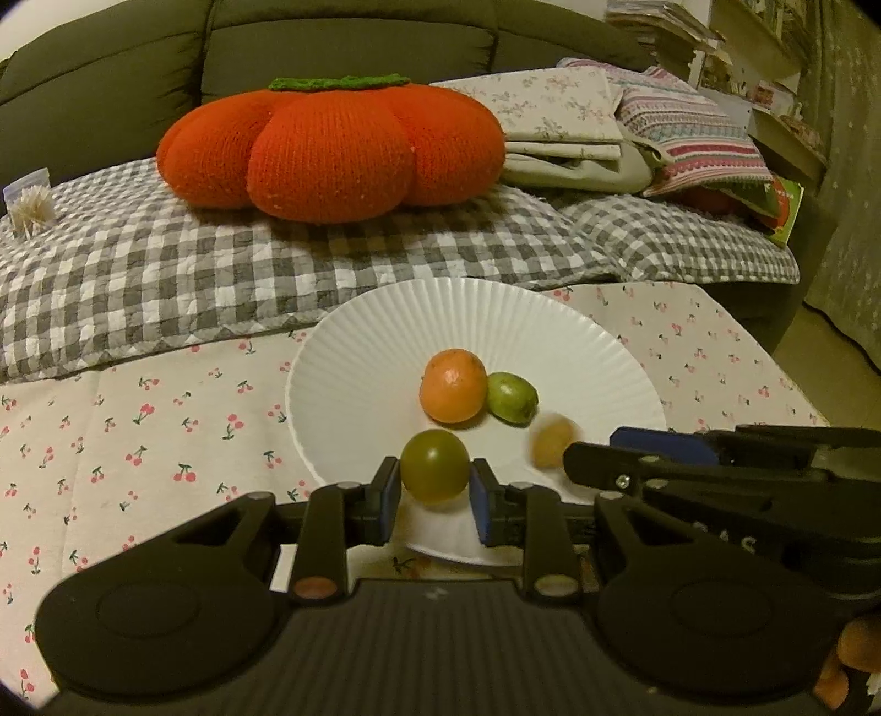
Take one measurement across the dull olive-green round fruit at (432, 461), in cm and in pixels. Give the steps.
Physical size ≈ 2.8 cm
Edge pixels: (419, 433), (450, 501)
Apparent size = √((450 - 419)² + (501 - 433)²) = 75 px
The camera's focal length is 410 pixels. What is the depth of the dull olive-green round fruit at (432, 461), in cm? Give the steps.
Depth = focal length × physical size / apparent size = 410 × 2.8 / 75 = 15.3 cm
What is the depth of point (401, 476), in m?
0.15
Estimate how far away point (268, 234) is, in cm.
29.4
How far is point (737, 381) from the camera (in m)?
0.30
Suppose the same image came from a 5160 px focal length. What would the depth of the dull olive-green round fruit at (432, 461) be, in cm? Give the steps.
Depth = focal length × physical size / apparent size = 5160 × 2.8 / 75 = 192.6 cm
